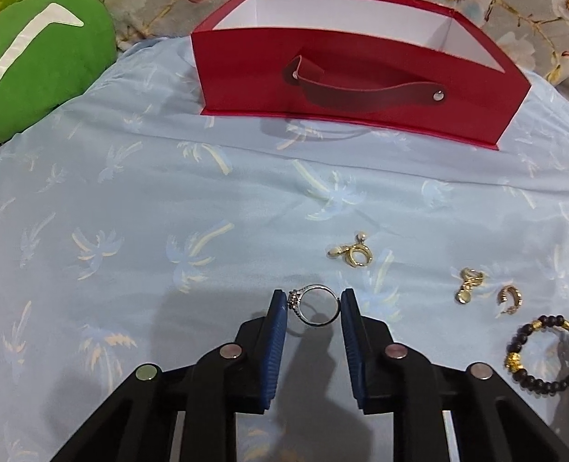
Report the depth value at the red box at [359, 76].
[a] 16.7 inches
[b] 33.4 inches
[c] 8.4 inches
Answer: c
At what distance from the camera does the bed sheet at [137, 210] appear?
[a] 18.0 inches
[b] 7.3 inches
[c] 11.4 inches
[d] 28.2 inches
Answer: b
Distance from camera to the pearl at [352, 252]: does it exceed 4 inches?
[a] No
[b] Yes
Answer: b
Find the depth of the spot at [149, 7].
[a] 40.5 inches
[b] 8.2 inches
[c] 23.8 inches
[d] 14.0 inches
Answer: d
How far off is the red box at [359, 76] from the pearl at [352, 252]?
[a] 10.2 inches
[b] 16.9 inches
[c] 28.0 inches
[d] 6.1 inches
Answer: d
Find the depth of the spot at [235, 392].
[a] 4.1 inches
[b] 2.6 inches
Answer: b
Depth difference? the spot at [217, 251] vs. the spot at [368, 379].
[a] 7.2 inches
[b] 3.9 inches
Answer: b
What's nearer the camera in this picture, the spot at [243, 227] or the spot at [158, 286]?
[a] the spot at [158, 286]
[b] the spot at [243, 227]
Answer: a
